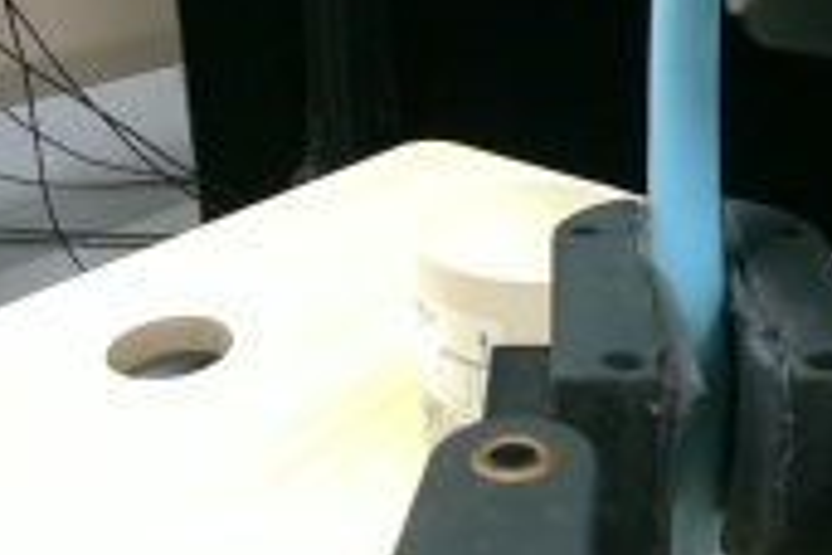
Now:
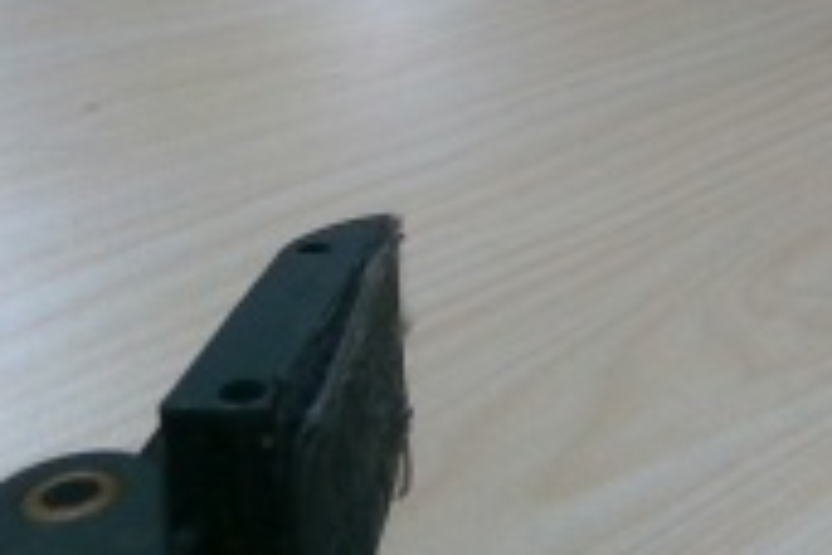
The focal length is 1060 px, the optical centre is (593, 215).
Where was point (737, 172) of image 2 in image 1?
out of view
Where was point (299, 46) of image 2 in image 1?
out of view
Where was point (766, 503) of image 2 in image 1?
out of view
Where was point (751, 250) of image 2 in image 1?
out of view
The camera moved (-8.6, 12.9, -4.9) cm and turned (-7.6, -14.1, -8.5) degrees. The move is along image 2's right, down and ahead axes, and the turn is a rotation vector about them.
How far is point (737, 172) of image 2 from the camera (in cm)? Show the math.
Same point in image 1: out of view, so can't triangulate
Depth ≈ 29.6 cm
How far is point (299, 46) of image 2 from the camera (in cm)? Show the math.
Same point in image 1: out of view, so can't triangulate
Depth ≈ 35.1 cm
